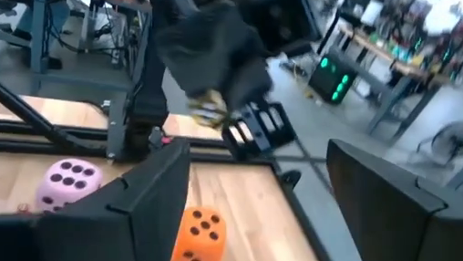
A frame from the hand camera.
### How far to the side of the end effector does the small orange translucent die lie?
Left by 6.5 centimeters.

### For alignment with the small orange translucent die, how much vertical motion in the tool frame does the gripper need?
Down by 31.8 centimeters.

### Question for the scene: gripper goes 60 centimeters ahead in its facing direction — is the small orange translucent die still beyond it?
Nope.

